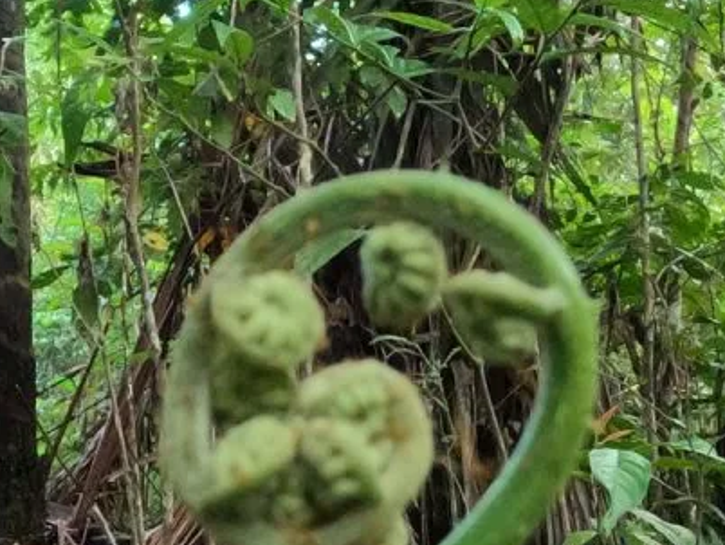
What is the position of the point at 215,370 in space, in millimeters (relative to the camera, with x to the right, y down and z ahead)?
(-66, 44, 511)

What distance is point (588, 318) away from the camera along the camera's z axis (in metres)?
0.48

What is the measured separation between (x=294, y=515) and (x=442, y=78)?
8.93 feet

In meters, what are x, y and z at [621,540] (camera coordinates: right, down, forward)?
(0.72, 0.75, 3.20)

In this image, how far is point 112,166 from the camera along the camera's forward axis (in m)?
3.15

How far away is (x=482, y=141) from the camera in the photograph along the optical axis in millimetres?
2591

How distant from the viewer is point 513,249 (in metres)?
0.50

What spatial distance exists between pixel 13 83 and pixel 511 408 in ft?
5.87

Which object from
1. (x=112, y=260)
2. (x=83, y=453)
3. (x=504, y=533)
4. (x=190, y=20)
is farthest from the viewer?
(x=83, y=453)

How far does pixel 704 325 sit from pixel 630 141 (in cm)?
155

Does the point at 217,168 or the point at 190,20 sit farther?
the point at 217,168

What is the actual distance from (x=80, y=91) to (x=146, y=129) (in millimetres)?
982

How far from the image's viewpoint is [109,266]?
2.82 m

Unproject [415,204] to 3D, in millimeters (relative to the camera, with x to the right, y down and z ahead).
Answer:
(23, -30, 516)

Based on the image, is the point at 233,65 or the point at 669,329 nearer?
the point at 233,65

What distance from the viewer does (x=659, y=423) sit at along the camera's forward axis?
2.87 metres

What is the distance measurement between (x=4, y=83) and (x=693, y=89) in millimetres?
2088

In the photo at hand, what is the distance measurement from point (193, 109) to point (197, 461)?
1.87 m

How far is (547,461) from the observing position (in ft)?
1.50

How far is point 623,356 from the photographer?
3659mm

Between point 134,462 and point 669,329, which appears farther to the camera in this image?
point 669,329

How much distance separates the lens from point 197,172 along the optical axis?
3.05 metres

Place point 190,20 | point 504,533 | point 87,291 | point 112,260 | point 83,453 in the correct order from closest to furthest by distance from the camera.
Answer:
point 504,533 → point 190,20 → point 87,291 → point 112,260 → point 83,453
